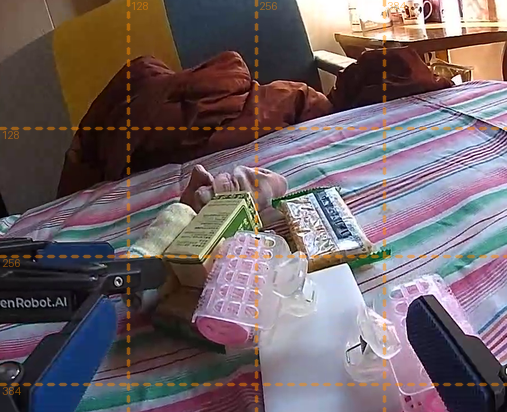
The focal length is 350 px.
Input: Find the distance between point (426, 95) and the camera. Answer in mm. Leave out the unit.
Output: 460
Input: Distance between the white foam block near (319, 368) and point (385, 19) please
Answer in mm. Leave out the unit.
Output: 1246
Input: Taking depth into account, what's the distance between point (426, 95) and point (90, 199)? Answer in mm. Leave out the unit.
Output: 501
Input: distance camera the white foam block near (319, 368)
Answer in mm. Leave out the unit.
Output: 143
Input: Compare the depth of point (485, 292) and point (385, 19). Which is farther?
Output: point (385, 19)
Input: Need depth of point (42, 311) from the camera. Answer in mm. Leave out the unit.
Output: 122
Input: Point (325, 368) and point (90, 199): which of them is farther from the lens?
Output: point (90, 199)
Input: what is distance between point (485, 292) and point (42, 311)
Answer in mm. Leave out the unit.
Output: 226
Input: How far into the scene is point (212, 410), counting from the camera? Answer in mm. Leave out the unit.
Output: 157
